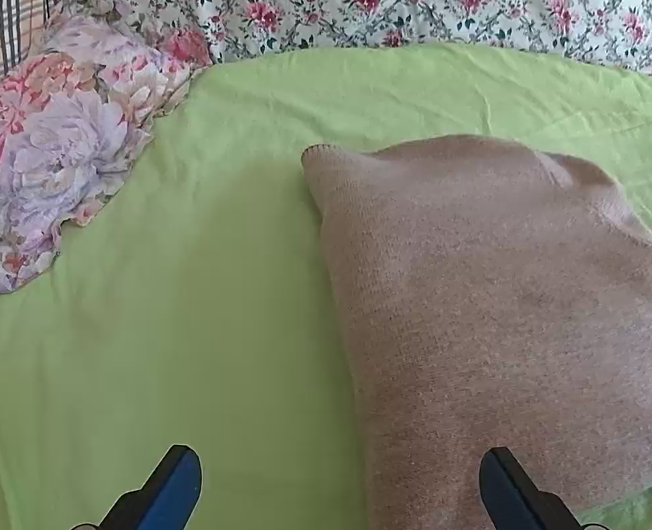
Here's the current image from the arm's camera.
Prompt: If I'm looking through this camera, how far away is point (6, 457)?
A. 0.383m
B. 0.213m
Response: B.

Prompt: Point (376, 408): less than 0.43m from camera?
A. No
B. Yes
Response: B.

